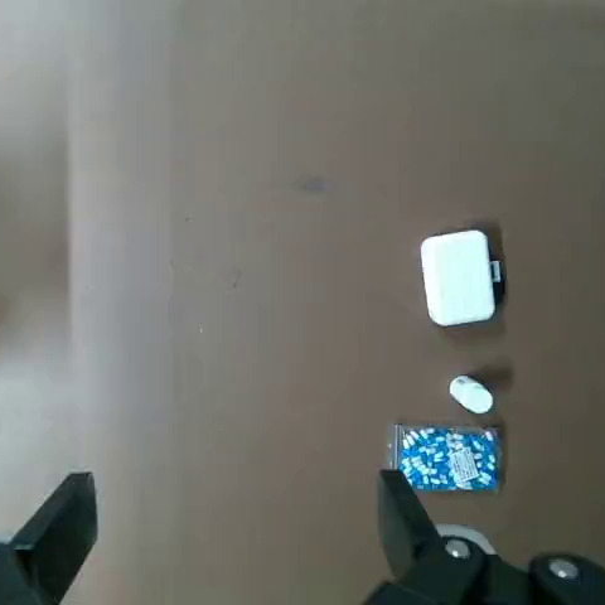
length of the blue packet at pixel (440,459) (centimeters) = 14.4
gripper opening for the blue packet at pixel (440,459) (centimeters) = 8.1
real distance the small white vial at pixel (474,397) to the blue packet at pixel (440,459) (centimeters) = 10.2
